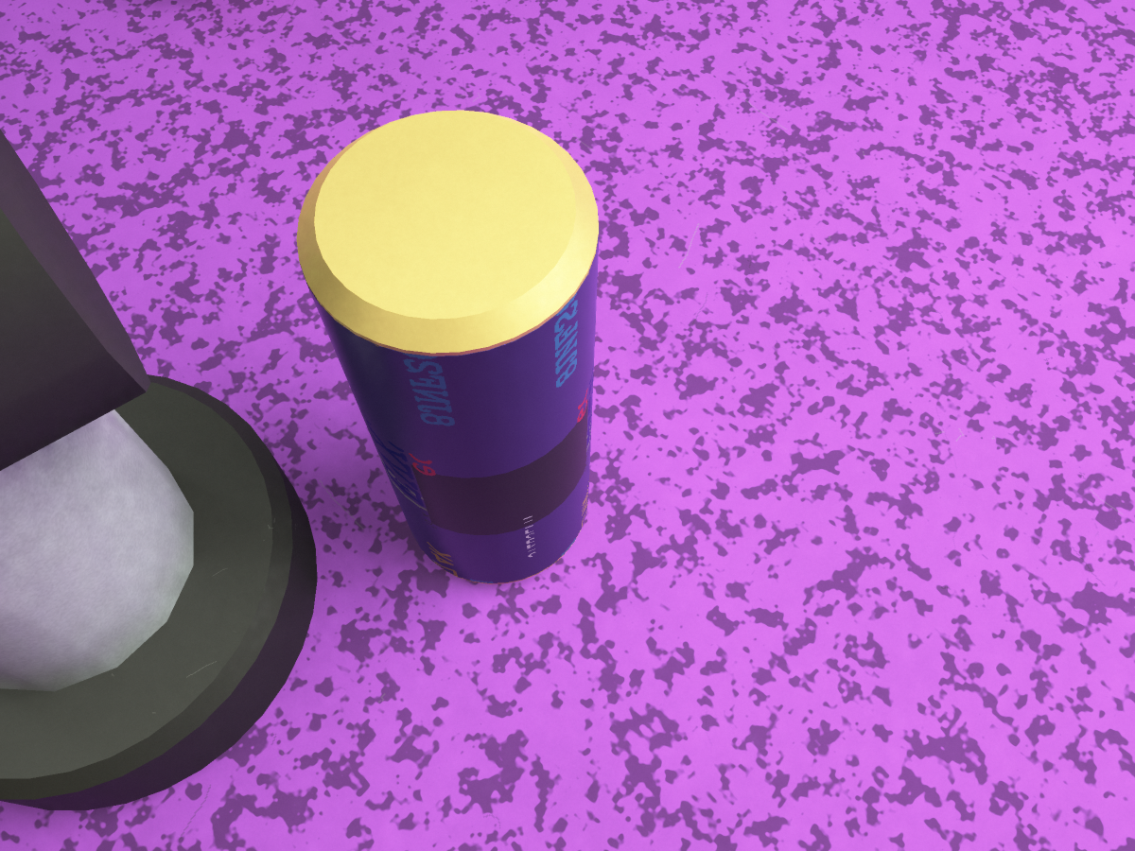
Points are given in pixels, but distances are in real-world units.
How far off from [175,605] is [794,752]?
0.162 metres

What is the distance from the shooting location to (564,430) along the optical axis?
0.678ft

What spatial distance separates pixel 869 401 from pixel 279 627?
0.606 ft

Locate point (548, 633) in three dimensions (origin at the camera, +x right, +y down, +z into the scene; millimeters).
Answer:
(-5, 58, 271)

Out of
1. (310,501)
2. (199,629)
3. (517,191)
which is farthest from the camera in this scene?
(310,501)

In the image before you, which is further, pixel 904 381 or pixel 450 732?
pixel 904 381

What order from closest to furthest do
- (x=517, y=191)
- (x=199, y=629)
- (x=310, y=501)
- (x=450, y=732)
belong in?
(x=517, y=191)
(x=199, y=629)
(x=450, y=732)
(x=310, y=501)

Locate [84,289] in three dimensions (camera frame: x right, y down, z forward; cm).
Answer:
(-7.8, -2.2, 15.7)

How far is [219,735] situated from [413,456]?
0.098 meters

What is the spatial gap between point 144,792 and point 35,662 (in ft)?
0.173

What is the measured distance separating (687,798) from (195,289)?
220mm

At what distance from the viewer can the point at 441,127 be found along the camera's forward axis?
177 millimetres

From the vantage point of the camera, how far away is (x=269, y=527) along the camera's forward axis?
0.813 feet

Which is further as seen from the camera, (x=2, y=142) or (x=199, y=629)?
(x=199, y=629)

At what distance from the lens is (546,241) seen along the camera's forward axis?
16.5 cm

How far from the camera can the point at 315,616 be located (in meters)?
0.273

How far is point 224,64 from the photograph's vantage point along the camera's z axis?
367 millimetres

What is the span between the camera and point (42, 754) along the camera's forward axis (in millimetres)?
223

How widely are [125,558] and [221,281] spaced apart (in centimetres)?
13.7

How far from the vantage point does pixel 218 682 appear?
231 millimetres

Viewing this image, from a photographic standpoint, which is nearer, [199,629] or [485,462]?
[485,462]

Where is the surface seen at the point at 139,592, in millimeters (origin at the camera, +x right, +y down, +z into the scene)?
(-97, 38, 221)

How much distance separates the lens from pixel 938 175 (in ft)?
1.123
